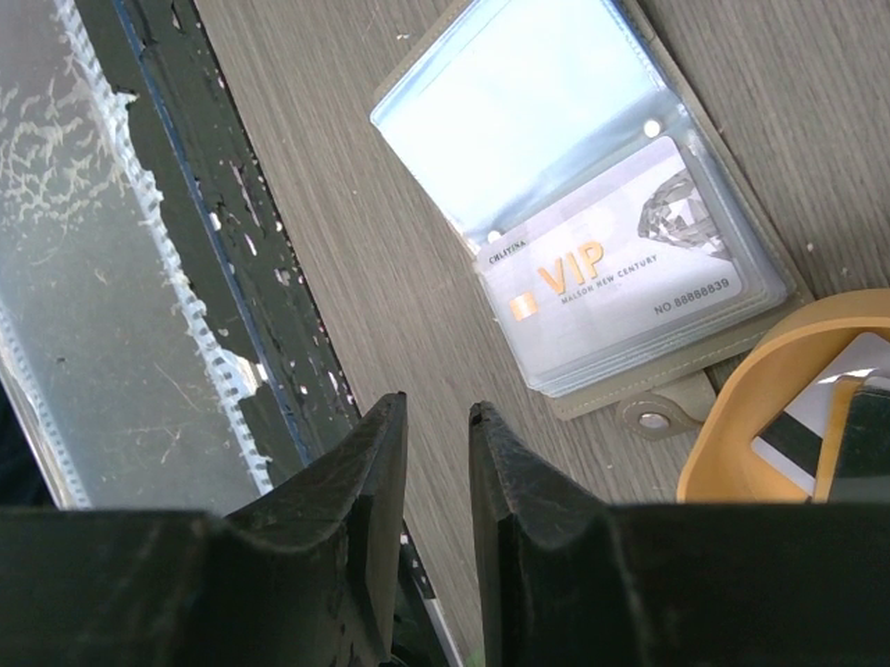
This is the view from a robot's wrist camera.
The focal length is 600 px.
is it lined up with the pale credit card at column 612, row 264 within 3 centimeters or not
No.
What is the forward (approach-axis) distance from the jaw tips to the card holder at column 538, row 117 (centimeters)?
11.1 centimeters.
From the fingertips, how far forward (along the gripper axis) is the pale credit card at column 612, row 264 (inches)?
2.7 inches.
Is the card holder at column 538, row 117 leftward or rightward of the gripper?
Right.
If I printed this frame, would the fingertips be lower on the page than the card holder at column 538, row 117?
Yes.
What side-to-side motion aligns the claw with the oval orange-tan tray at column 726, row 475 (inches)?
3.8 inches to the right.
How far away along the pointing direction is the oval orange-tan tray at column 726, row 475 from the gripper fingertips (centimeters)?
1.1 centimeters.
